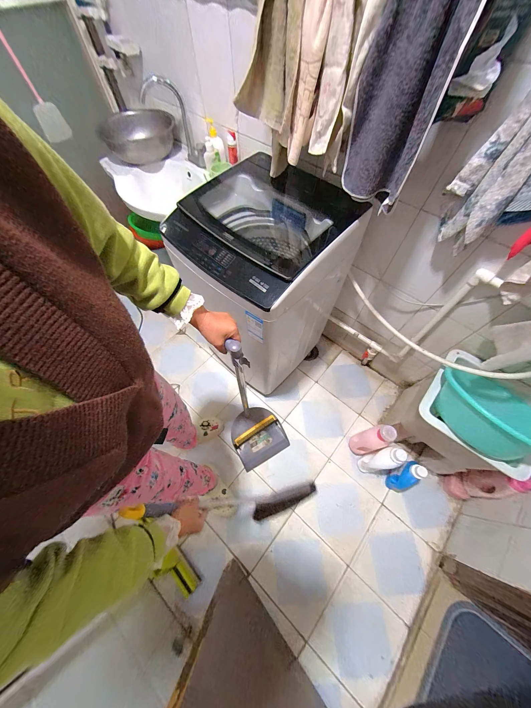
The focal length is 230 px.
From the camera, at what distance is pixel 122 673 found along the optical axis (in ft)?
2.36

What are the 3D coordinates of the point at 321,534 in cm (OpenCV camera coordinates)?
(27.6, 89.1, 115.1)

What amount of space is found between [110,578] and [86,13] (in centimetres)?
208.4

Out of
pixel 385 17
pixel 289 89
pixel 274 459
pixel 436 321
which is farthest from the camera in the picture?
pixel 274 459

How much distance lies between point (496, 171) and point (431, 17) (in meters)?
0.31

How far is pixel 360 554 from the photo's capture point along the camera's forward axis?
112.3 cm

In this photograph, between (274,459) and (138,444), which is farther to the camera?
(274,459)

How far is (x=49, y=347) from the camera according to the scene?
0.19 metres

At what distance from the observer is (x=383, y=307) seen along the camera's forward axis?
1077mm

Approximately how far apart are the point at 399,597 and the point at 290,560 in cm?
48.9

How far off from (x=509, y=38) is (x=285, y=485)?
56.37 inches

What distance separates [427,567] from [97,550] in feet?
4.49

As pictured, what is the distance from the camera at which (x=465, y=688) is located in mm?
975

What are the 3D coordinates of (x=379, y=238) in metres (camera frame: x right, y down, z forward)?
(0.439, -0.447, 0.902)

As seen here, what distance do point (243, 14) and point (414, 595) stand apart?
2.21 m

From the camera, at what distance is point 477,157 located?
0.53 m

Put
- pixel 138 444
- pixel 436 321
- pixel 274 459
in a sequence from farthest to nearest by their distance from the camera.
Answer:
pixel 274 459, pixel 436 321, pixel 138 444

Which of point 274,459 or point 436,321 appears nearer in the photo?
point 436,321

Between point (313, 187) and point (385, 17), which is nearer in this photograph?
point (385, 17)

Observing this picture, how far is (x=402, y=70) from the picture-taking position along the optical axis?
43.5 cm

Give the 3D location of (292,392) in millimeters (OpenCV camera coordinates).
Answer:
(164, 230, 1404)

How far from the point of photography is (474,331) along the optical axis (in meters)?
0.87

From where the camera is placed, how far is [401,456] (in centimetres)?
100.4
